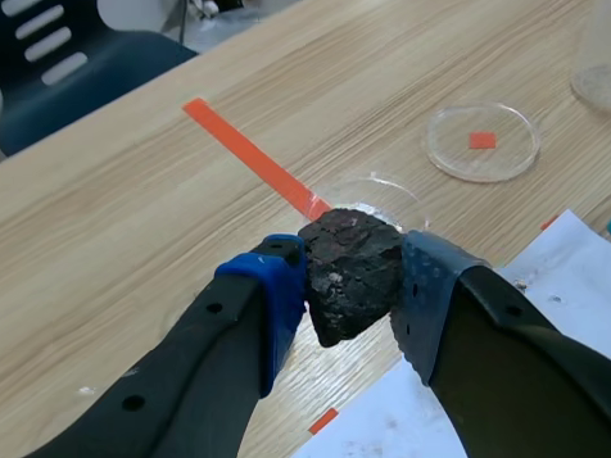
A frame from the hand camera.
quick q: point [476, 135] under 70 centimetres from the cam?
yes
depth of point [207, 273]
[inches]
14.5
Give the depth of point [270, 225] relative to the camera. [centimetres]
39.1
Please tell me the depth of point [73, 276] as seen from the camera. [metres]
0.380
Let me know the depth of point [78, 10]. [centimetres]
106.2
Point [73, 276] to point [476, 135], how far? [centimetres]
34.2
